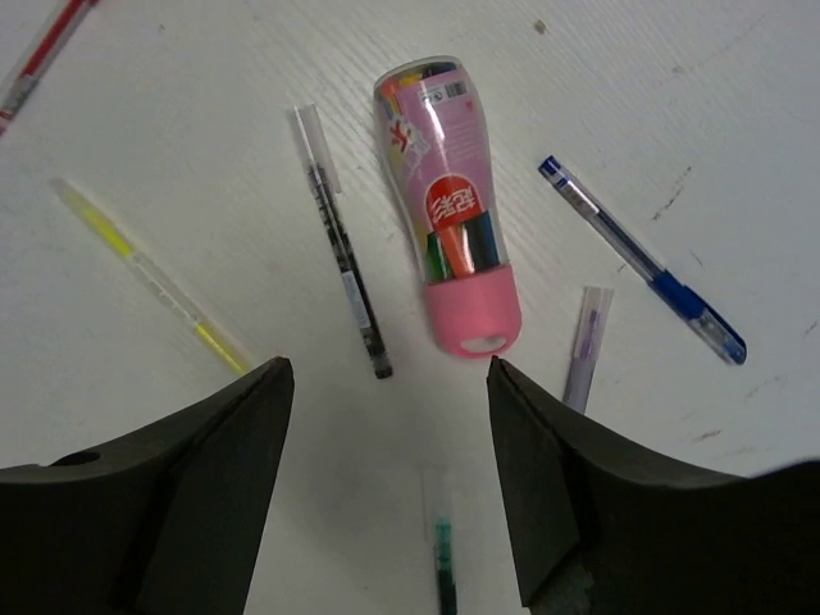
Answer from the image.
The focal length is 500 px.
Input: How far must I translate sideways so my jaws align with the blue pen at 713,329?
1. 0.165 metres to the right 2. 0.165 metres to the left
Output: 1
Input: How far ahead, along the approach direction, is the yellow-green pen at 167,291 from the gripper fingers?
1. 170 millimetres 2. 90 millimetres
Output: 2
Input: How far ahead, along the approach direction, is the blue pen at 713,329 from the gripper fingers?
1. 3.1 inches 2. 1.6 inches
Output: 1
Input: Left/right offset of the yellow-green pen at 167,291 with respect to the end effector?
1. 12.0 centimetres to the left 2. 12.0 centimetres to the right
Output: 1
